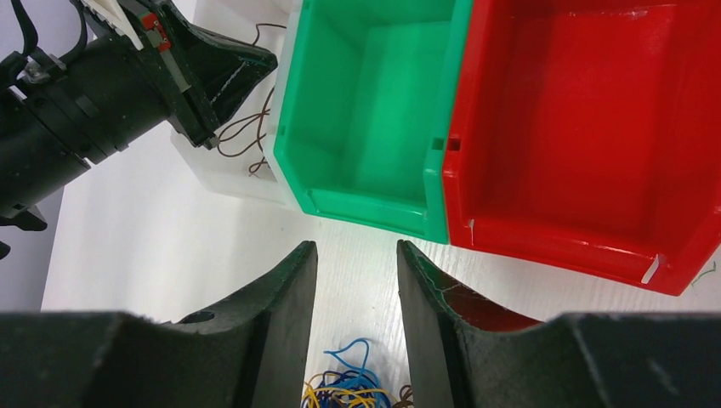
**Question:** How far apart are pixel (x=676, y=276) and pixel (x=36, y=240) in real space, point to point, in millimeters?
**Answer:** ~765mm

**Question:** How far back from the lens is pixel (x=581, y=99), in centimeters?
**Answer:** ~23.8cm

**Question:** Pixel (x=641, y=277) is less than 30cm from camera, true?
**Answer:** yes

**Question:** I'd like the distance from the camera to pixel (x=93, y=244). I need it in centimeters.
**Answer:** ~50.5cm

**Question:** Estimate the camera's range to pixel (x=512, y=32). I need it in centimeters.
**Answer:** ~24.9cm

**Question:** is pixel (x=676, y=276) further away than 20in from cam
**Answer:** no

